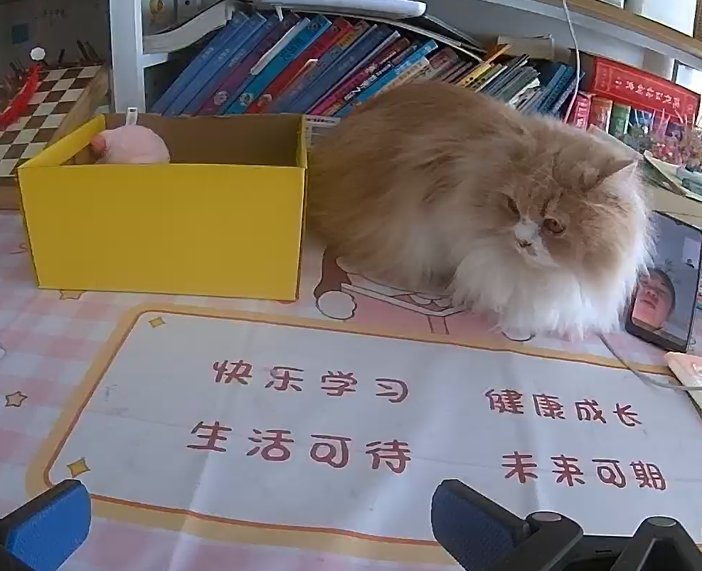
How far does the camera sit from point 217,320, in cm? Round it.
Roughly 41 centimetres from the viewpoint.
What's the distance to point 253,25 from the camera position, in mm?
699 millimetres, roughly.
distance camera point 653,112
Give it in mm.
Point 653,112 sits about 735 millimetres away.
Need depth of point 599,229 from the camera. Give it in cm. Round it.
I'd estimate 36 centimetres.
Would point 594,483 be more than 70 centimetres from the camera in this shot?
no
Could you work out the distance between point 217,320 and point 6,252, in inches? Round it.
11 inches or so.
